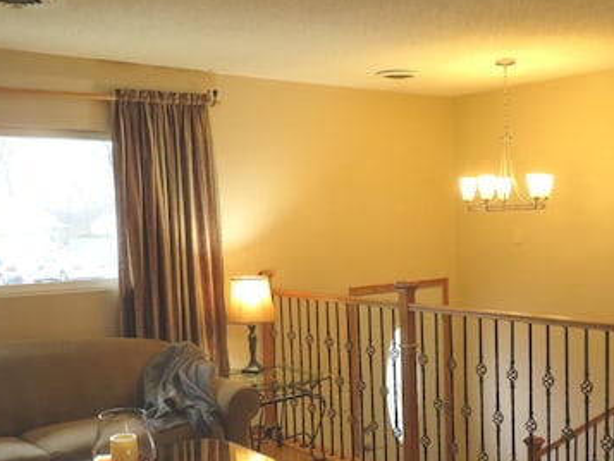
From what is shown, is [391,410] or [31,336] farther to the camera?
[391,410]

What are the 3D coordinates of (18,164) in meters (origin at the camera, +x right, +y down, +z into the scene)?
(-1.59, -0.36, 4.56)

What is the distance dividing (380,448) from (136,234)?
255 cm

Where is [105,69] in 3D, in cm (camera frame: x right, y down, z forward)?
(-115, -92, 475)

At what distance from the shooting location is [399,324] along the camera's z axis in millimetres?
4146

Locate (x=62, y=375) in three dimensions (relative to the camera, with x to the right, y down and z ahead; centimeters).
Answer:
(-128, 77, 424)

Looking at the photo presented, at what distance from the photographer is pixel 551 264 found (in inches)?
222

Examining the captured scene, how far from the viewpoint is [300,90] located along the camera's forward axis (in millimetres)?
5553

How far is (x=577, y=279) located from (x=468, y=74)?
63.1 inches

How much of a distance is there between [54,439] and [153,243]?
4.50 ft

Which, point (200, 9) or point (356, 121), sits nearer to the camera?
point (200, 9)

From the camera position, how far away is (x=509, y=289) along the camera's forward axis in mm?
5950

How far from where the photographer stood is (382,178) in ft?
19.7

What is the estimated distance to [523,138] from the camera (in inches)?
227

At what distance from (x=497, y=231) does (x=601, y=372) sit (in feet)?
4.36

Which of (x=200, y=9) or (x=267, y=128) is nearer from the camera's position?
(x=200, y=9)

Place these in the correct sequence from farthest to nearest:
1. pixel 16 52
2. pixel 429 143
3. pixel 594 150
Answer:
pixel 429 143, pixel 594 150, pixel 16 52

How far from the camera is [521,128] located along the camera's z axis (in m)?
5.77

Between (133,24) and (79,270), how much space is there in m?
1.56

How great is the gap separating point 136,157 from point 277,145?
106cm

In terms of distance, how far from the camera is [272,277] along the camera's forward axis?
210 inches

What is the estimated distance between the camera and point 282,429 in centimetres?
520

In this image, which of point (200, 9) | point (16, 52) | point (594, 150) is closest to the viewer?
point (200, 9)
